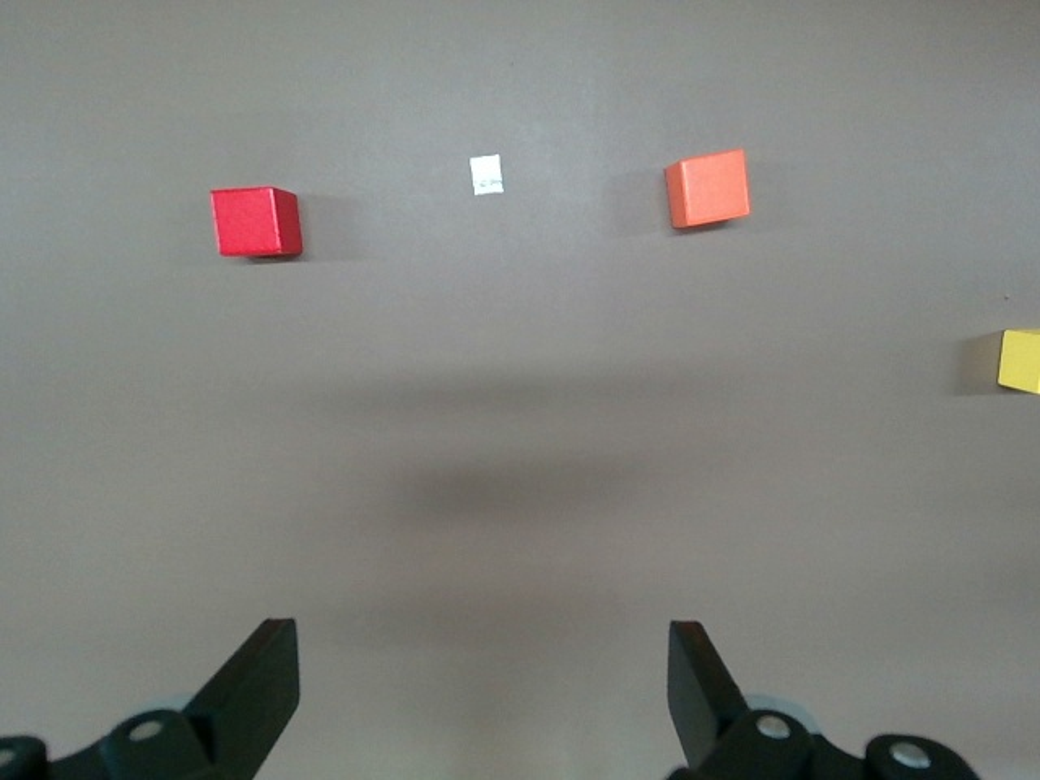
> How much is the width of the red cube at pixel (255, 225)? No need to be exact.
63 millimeters
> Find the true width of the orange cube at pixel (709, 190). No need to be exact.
64 millimeters
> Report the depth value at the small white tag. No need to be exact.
516 millimeters
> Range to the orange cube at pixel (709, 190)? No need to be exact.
479 millimeters
